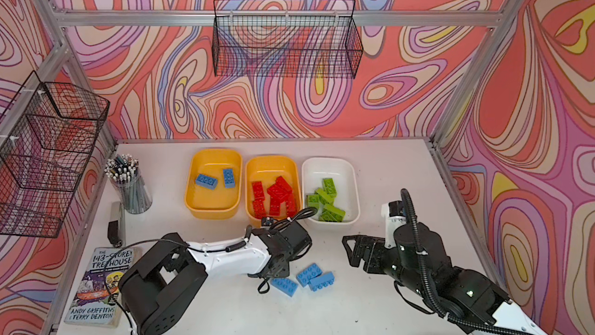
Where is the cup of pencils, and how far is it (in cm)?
(123, 171), 91.5 cm
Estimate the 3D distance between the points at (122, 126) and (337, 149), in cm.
78.1
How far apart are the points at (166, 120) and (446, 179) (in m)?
0.998
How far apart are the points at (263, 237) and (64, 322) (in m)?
0.556
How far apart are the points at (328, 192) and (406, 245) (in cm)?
52.4
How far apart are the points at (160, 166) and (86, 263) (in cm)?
45.1
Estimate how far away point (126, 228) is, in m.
1.013
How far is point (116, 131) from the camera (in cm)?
124.9
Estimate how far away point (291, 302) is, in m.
0.876
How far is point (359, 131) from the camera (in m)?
1.268
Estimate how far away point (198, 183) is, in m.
1.100
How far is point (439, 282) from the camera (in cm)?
54.4
